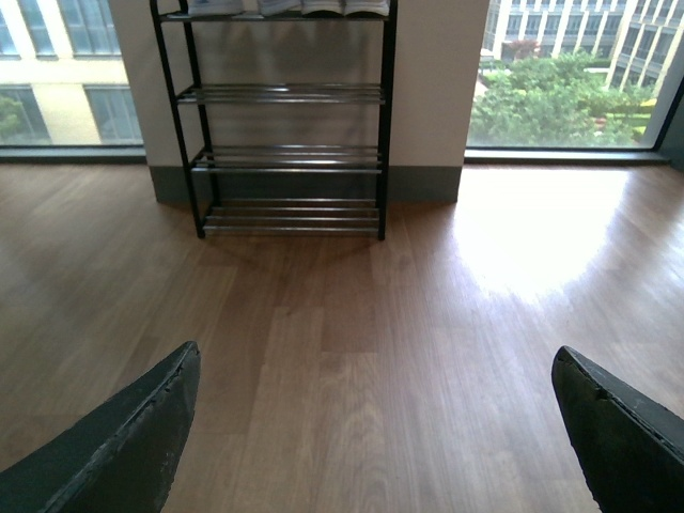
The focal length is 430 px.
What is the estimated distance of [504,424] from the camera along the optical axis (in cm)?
65.5

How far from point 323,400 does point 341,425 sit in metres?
0.06

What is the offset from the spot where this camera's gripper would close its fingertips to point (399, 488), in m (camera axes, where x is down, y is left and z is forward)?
(0.285, -0.069, 0.472)

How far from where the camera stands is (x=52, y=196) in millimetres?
1369

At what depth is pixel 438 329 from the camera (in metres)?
0.83

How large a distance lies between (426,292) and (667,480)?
88.1 centimetres

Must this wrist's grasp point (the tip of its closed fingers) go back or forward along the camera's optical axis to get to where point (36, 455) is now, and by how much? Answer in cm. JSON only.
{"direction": "back", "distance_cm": 3.7}

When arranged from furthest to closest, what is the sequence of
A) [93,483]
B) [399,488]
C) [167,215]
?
[167,215] → [399,488] → [93,483]

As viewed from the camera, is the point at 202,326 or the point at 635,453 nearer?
the point at 635,453

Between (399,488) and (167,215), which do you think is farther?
(167,215)

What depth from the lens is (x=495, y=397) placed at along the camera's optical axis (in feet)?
2.29

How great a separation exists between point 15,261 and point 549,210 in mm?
1480

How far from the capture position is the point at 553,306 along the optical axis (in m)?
0.90

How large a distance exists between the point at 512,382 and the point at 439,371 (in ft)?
0.40

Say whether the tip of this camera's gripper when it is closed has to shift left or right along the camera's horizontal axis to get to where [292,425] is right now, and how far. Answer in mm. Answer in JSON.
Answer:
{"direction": "left", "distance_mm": 85}

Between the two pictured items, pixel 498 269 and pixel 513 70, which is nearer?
pixel 498 269

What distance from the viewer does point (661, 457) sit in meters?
0.07

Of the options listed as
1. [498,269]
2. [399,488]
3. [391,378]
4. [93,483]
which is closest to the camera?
[93,483]

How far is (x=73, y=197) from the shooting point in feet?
4.47

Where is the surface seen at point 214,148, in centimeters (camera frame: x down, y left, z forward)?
(-33.3, 37.5, 124.4)

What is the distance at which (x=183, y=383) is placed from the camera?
8.7 centimetres

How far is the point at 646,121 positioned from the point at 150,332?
179.1 centimetres

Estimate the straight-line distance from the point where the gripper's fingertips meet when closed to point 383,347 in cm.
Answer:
70.9

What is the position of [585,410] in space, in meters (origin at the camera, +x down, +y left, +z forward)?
(0.031, -0.050, 0.086)

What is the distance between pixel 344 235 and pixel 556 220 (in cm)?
63.0

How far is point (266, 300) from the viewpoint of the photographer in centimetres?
91.1

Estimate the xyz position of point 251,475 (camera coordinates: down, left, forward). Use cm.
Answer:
(29.7, 12.6, 58.9)
